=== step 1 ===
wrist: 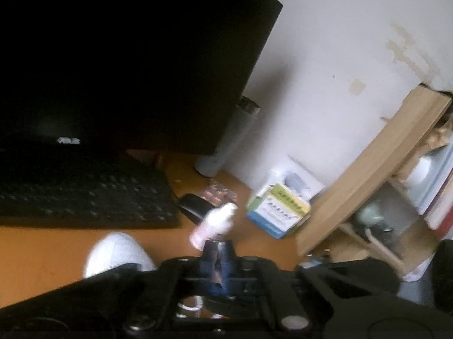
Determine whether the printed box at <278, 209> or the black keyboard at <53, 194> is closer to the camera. The black keyboard.
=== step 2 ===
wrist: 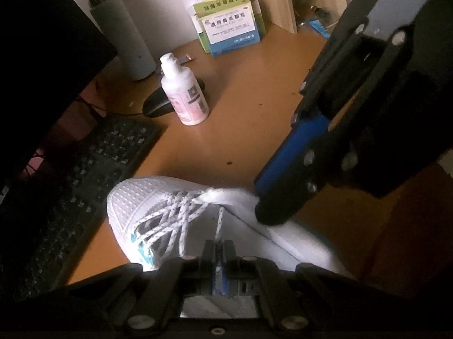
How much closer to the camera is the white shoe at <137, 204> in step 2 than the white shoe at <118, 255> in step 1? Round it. 3in.
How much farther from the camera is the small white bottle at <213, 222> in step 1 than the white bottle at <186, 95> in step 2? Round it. 4in.
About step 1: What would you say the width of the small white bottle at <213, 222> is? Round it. 2in.
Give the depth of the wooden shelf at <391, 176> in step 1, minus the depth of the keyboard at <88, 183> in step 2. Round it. 5in.
